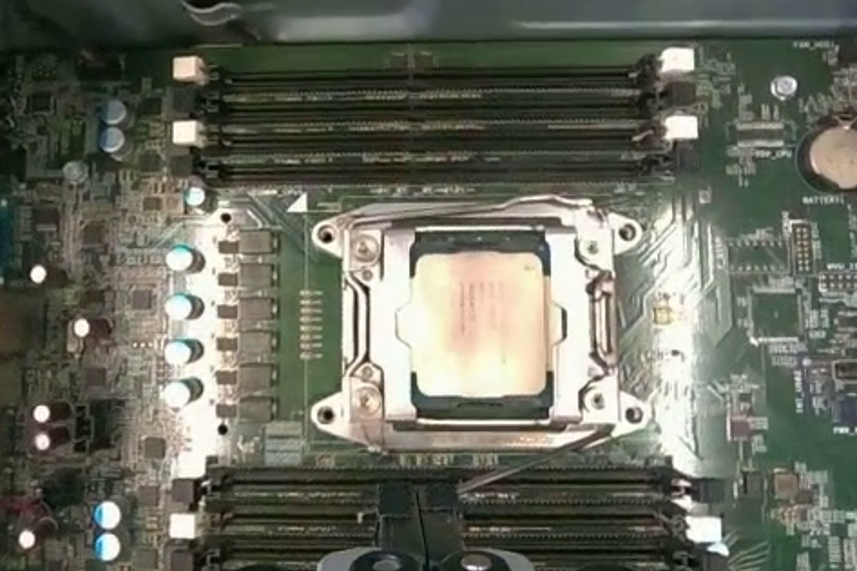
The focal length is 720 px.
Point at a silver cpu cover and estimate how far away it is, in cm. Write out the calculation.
Position in the image: (477, 305)
Endpoints: (344, 328), (615, 320)
Size in pixels = √((615 - 344)² + (328 - 320)²) = 271 px
Real size ≈ 8.2 cm
Depth = focal length · real size / size in pixels = 720 · 8.2 / 271 = 21.8 cm
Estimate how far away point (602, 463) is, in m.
0.22
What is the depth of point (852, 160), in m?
0.22
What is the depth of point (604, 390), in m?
0.21
